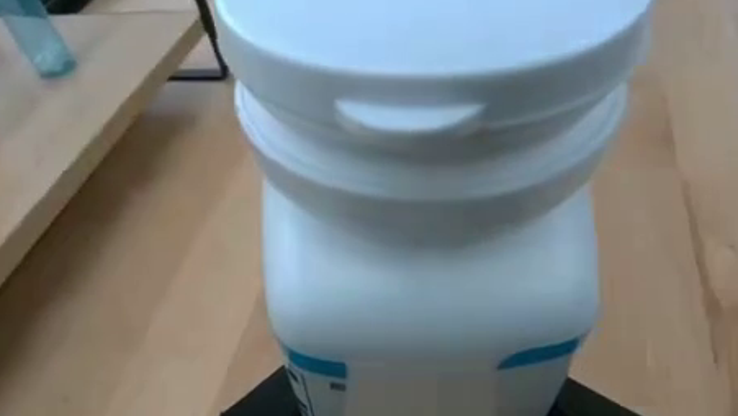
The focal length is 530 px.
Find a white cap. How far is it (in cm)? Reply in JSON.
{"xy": [388, 61], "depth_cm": 3.5}
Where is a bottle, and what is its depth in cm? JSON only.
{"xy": [429, 118], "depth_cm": 3.6}
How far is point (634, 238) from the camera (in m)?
0.234
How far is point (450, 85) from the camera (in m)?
0.035
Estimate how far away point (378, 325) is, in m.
0.051
